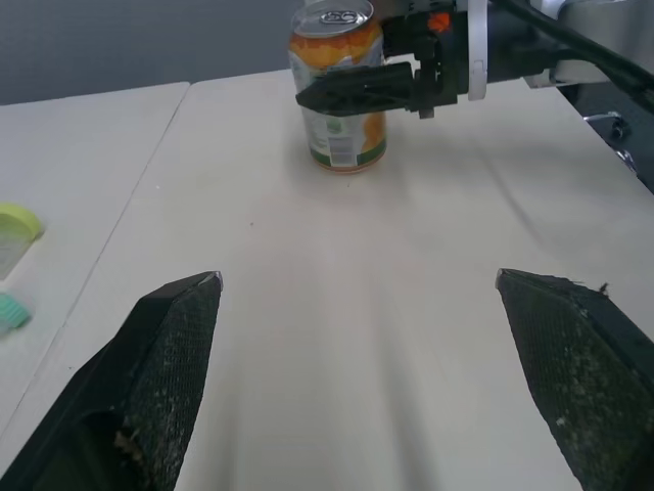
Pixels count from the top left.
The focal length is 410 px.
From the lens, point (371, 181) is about 0.329 m away.
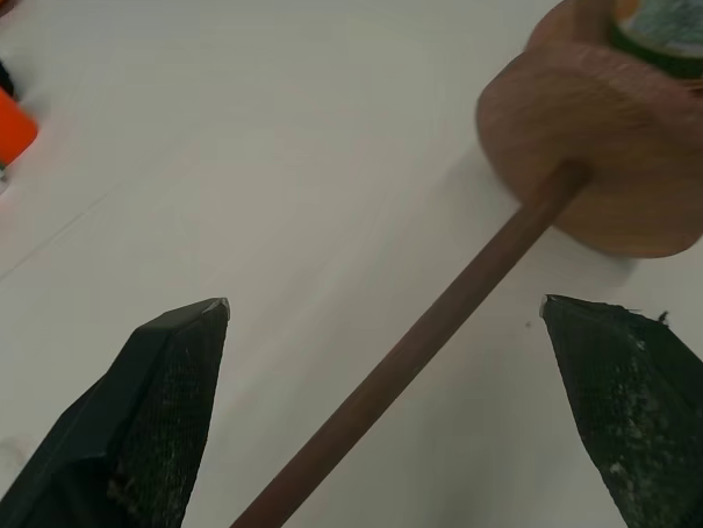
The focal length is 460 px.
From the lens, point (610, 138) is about 0.135 m away.
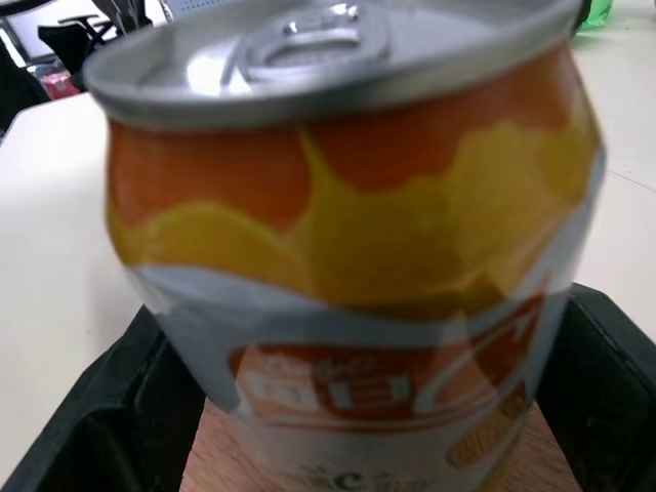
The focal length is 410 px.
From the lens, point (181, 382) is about 0.071 m away.
